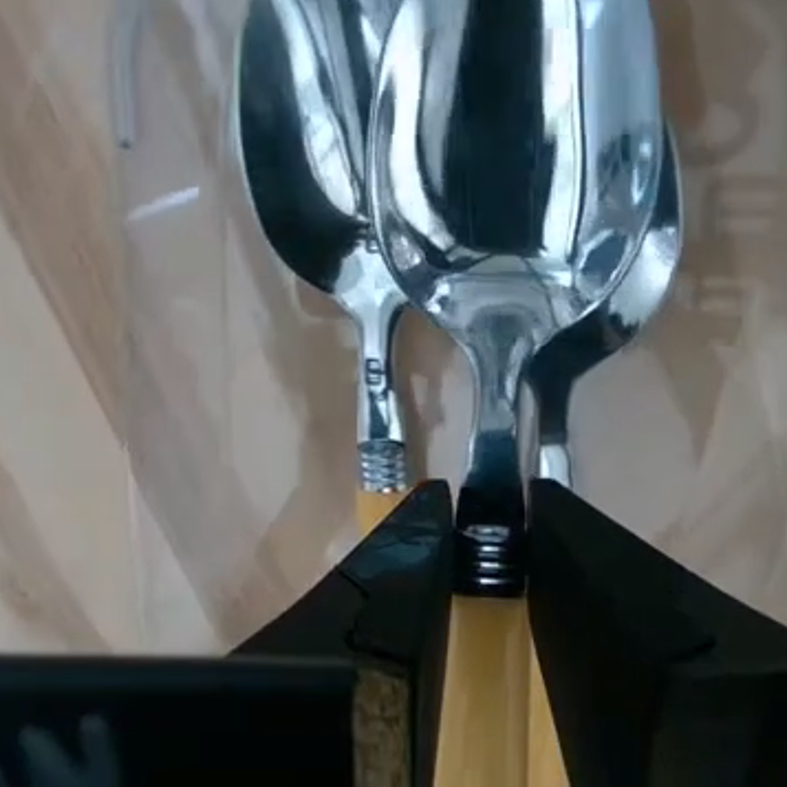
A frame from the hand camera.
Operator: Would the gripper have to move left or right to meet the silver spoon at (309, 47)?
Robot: Looks like left.
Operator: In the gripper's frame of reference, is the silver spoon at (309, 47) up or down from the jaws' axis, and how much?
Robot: The gripper should go 69 mm up.
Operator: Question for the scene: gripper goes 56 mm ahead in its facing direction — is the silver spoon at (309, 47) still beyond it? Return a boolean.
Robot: False
